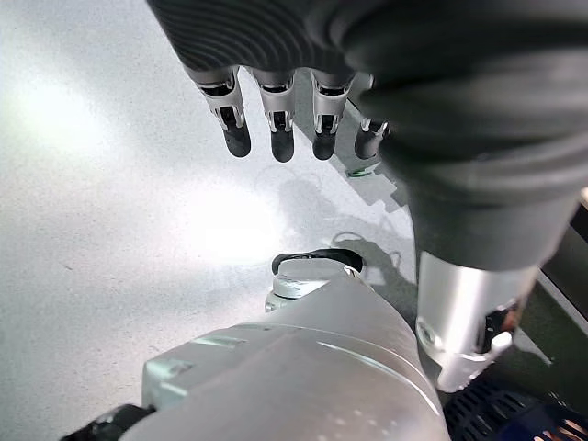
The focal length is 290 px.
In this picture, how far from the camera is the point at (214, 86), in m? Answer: Around 0.111 m.
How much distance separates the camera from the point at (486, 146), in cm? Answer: 6.0 cm, roughly.
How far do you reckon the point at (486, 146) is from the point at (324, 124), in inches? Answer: Best guess: 4.7 in.
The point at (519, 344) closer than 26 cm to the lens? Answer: no
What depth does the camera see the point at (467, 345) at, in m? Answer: It's 0.118 m away.
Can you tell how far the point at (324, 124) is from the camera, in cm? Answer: I'd say 16.7 cm.
